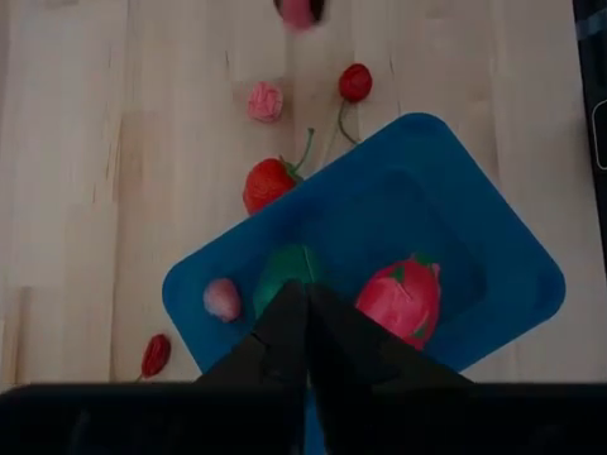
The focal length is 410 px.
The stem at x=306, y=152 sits 30.1 centimeters from the camera.
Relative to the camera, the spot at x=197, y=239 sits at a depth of 29.8 centimeters.
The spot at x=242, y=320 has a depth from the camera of 28.3 centimeters.
